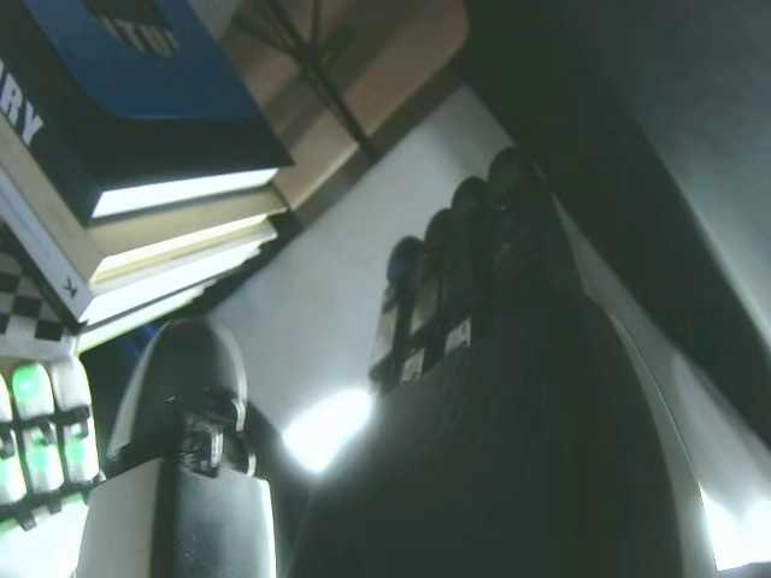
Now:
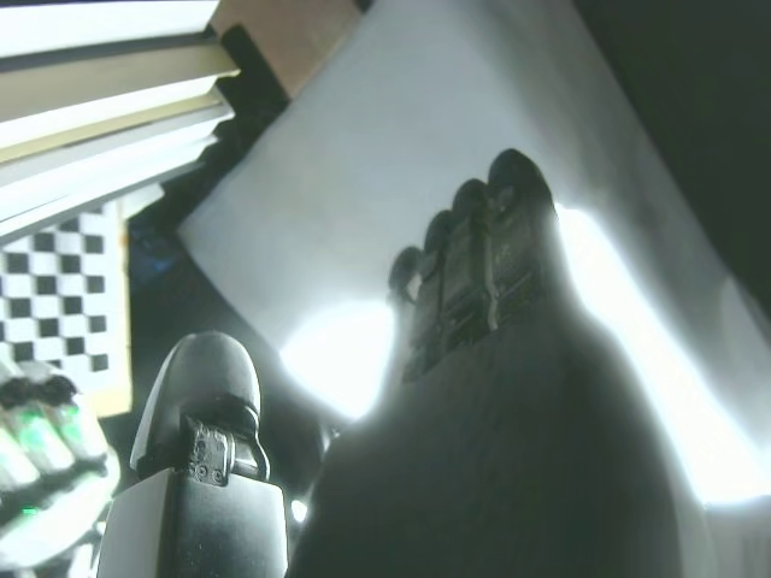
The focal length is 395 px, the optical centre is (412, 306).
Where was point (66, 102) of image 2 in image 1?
[183, 232]
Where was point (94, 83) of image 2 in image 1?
[198, 220]
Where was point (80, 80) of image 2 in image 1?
[190, 218]
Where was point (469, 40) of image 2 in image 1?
[441, 185]
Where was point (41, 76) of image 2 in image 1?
[169, 216]
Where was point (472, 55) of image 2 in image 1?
[444, 194]
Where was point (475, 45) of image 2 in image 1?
[446, 188]
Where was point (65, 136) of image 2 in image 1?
[172, 252]
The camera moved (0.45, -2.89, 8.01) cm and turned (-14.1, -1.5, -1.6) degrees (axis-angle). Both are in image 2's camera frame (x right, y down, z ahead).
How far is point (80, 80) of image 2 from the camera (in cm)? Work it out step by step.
In image 1: (190, 218)
Lens distortion: too large to triangulate
Depth ≈ 16.9 cm
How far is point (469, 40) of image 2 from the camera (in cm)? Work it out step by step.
In image 1: (441, 185)
Lens distortion: small
Corrected for the turn = (441, 185) rotated by (14.1, 1.5, 1.6) degrees = (461, 68)
Disparity in y = 68 − 40 = 28 px
Pixels from centre = 68 − 306 = -238 px
Depth = (focal length × move down − pixels from centre × move ahead) / disparity = (395 × (-2.89) − (-238) × 8.01) / 28 = (-1141.55 − (-1906.38)) / 28 = 764.83 / 28 = 27.3 cm
